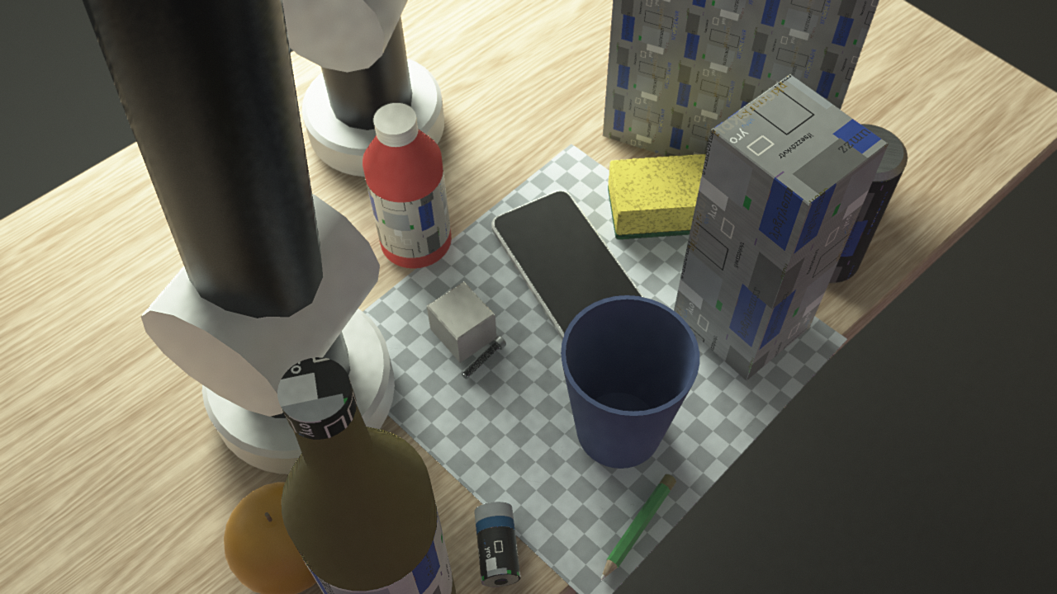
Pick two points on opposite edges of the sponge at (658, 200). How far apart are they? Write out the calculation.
Actual span ≈ 6.4 cm
Edges: (655, 158), (661, 236)
Span in the image = √((661 - 655)² + (236 - 158)²) = 78 px
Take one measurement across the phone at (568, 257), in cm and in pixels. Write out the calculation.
Actual span ≈ 7.3 cm
Edges: (527, 284), (600, 237)
Span in the image = √((600 - 527)² + (284 - 237)²) = 87 px
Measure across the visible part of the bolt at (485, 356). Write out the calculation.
Actual span ≈ 4.2 cm
Edges: (465, 377), (503, 339)
Span in the image = √((503 - 465)² + (377 - 339)²) = 54 px
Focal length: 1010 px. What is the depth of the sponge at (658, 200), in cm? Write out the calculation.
Distance = focal length · actual span / span in the image = 1010 · 6.4 / 78 = 82.9 cm
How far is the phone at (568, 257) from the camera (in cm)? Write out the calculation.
Distance = focal length · actual span / span in the image = 1010 · 7.3 / 87 = 84.7 cm
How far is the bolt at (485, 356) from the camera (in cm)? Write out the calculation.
Distance = focal length · actual span / span in the image = 1010 · 4.2 / 54 = 78.6 cm
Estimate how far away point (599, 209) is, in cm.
84.7
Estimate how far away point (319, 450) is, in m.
0.43
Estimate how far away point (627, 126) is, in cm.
86.8
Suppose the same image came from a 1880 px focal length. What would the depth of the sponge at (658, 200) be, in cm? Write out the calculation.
Distance = focal length · actual span / span in the image = 1880 · 6.4 / 78 = 154.3 cm
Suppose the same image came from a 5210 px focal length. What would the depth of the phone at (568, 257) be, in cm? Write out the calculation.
Distance = focal length · actual span / span in the image = 5210 · 7.3 / 87 = 437.2 cm
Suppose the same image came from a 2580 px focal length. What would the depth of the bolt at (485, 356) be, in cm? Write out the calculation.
Distance = focal length · actual span / span in the image = 2580 · 4.2 / 54 = 200.7 cm
